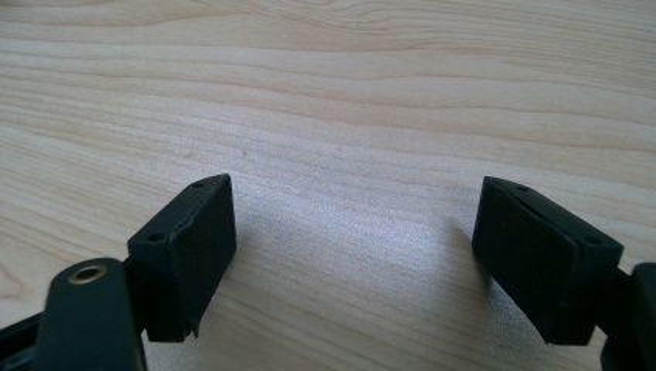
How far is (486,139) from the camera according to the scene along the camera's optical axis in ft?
0.397

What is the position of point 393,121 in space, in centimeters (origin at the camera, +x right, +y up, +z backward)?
(2.5, 2.4, -12.5)

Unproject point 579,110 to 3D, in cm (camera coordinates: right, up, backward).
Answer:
(9.7, 2.9, -12.8)

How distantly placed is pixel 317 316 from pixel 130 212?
0.225 ft

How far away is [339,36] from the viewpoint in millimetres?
146

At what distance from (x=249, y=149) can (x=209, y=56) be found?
5.2cm

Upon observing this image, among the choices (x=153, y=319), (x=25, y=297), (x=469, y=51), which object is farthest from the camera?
(x=469, y=51)

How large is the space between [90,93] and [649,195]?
205 millimetres

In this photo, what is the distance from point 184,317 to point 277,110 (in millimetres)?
84

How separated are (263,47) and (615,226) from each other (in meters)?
0.144

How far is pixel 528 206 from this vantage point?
0.239 ft

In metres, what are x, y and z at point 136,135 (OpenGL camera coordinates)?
(-0.069, 0.019, -0.122)

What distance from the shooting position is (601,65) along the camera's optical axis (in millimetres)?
139

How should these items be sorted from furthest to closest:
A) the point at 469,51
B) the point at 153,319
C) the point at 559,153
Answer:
the point at 469,51, the point at 559,153, the point at 153,319

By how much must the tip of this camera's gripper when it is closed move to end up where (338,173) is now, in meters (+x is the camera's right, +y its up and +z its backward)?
(-0.005, 0.013, -0.002)

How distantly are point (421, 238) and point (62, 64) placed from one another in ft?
0.520

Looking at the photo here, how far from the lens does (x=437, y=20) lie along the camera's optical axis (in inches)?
5.97

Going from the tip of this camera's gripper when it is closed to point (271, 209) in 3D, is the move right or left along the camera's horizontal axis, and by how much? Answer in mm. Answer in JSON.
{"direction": "left", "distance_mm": 27}

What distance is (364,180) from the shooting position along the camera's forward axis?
0.113m

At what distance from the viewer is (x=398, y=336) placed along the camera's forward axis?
9.1 centimetres

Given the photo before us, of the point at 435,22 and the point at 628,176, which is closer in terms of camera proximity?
the point at 628,176

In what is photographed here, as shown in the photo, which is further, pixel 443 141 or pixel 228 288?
pixel 443 141

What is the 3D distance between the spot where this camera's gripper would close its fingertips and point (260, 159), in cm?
3.7

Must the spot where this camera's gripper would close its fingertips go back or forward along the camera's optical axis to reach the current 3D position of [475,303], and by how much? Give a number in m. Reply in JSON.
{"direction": "back", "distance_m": 0.017}

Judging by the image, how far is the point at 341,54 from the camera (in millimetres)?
141

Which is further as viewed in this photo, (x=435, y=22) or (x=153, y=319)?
(x=435, y=22)

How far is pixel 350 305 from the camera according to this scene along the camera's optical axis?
95mm
